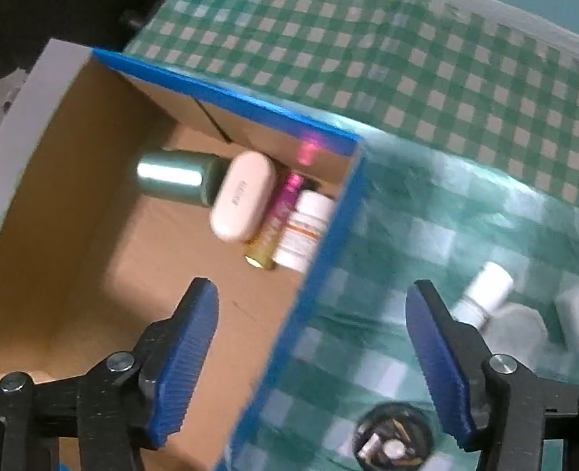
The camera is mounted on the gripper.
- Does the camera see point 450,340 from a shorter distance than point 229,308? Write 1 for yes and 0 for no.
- 1
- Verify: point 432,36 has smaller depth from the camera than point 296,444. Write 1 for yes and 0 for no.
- 0
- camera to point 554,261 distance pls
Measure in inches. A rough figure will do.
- Point 554,261 is at a depth of 10 inches.
